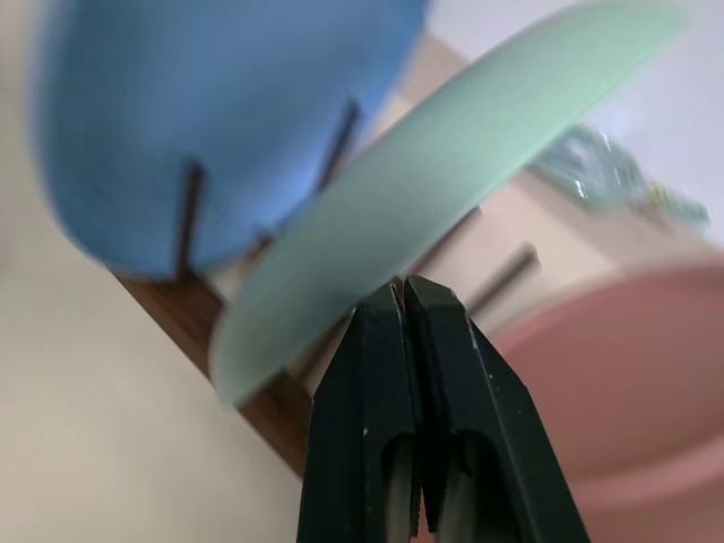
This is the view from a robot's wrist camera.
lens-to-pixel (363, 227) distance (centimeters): 8
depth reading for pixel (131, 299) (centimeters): 23
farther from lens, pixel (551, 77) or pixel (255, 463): pixel (255, 463)
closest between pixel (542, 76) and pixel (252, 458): pixel (542, 76)
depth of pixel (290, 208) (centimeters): 24
